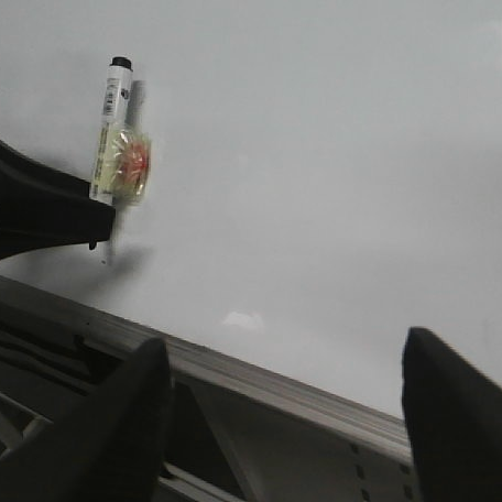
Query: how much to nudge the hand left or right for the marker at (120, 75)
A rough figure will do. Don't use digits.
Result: left: eleven centimetres
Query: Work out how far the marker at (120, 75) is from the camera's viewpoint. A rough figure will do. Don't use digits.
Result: thirty-six centimetres
